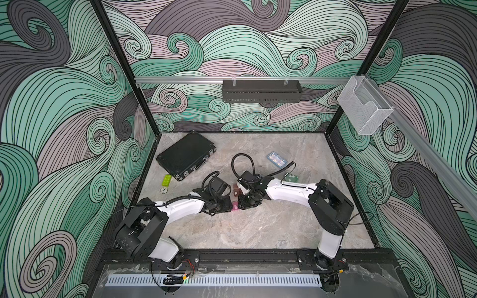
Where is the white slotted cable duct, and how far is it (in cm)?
(149, 280), 70.7 cm
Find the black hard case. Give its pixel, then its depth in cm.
(181, 159), 104.8 cm
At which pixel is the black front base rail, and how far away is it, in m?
(358, 259), 0.764 m
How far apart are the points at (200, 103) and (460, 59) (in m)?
1.067
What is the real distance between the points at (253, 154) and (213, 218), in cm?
44.8
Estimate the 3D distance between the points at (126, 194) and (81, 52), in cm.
65.9
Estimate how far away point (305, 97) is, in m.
1.070
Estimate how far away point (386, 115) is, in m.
0.760
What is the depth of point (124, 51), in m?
0.872
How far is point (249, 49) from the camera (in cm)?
86.8
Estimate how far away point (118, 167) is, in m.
0.880
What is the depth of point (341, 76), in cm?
97.7
